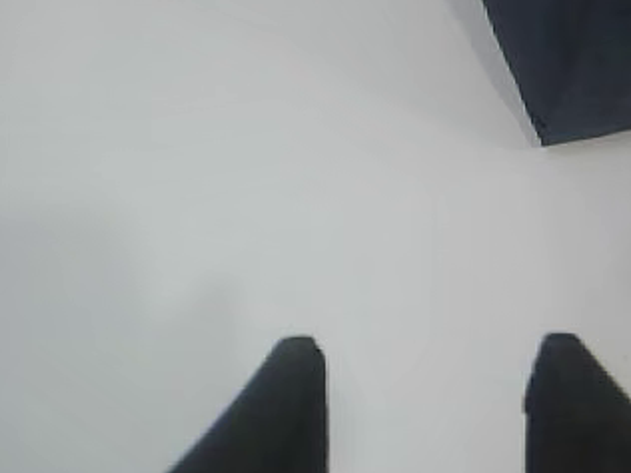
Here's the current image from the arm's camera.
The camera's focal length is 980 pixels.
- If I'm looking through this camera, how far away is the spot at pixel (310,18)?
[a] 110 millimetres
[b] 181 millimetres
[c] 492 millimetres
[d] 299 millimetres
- c
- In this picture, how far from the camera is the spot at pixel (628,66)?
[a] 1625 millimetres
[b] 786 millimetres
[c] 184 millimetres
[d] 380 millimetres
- d
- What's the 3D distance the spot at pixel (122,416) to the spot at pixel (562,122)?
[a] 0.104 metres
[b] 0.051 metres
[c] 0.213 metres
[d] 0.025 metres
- c
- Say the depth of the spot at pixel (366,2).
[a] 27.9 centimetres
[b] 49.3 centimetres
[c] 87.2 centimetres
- b
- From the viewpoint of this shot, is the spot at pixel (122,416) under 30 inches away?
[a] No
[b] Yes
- b
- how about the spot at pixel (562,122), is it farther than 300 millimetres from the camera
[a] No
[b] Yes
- b
